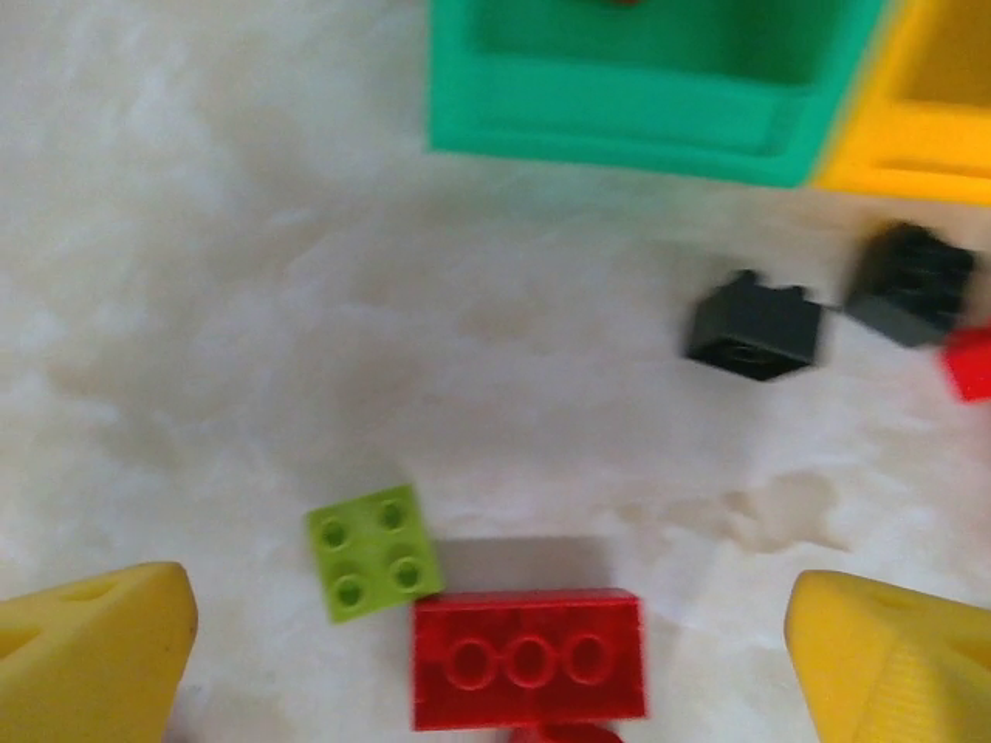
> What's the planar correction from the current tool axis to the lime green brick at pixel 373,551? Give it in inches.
You'd move 1.3 inches to the left and 1.8 inches down.
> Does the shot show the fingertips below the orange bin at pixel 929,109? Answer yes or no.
Yes.
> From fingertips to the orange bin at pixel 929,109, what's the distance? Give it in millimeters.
190 millimeters, roughly.
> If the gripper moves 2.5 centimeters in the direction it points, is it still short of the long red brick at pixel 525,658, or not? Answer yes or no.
Yes.
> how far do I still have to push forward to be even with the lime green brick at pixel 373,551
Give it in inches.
About 2.4 inches.
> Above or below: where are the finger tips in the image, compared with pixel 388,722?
The finger tips appear above pixel 388,722 in the image.
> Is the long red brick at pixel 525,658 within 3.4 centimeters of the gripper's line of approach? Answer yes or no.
No.
